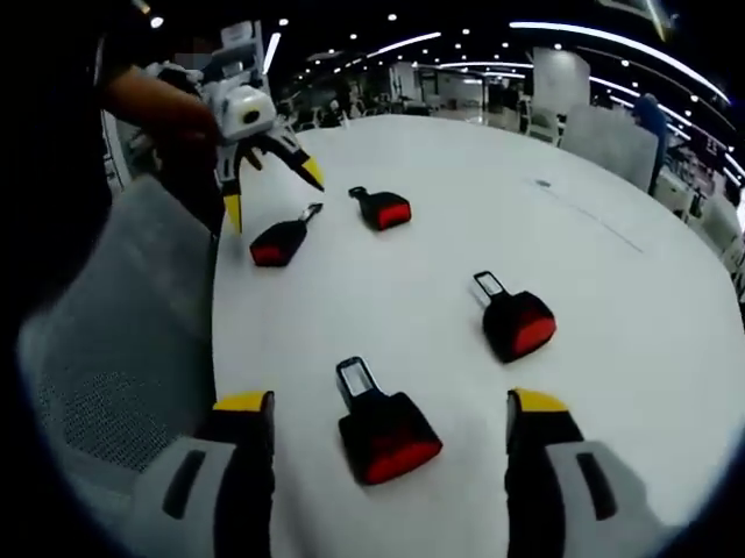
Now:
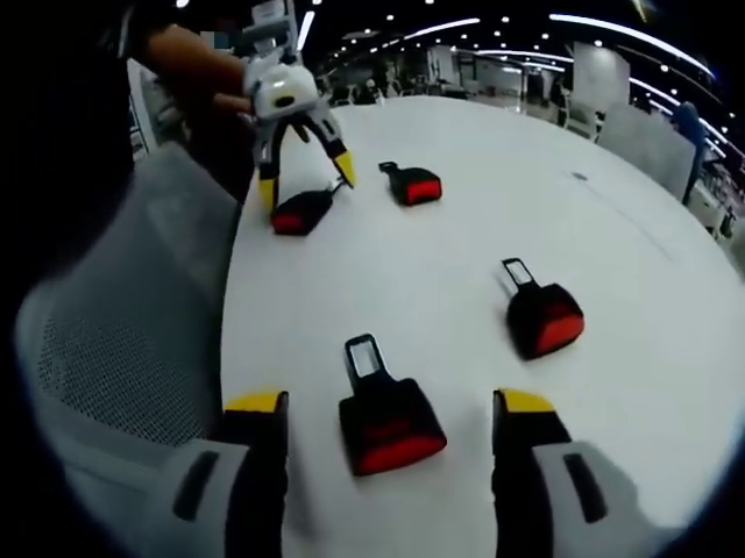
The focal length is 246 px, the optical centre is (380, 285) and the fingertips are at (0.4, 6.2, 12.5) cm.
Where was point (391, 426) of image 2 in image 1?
[390, 436]
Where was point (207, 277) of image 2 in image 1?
[190, 308]
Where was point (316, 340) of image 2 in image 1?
[305, 364]
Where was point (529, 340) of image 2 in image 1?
[504, 345]
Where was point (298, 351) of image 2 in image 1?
[290, 376]
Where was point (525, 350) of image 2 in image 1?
[502, 355]
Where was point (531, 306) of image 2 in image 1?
[504, 314]
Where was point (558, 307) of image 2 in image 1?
[530, 312]
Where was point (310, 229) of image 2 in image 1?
[288, 259]
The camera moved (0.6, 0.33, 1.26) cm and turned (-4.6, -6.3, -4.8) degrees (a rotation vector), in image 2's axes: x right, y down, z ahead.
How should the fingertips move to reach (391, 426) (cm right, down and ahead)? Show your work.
Match in image 1: (390, 436)
Lens distortion: too large to triangulate
Estimated depth ≈ 10.5 cm
Right of the camera ≈ 0.5 cm
Down from the camera ≈ 6.8 cm
From the fingertips = (right, down, depth) − fingertips = (0.5, 6.8, 10.5) − (0.4, 6.2, 12.5) = (0.1, 0.6, -2.0) cm
If I closed now, would that point be between the fingertips? yes
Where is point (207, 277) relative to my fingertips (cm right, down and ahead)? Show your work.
Match in image 1: (190, 308)
Lens distortion: too large to triangulate
Estimated depth ≈ 23.5 cm
Right of the camera ≈ -20.1 cm
Down from the camera ≈ -1.0 cm
From the fingertips = (right, down, depth) − fingertips = (-20.1, -1.0, 23.5) − (0.4, 6.2, 12.5) = (-20.5, -7.2, 11.0) cm
If I closed now, would that point be between the fingertips? no
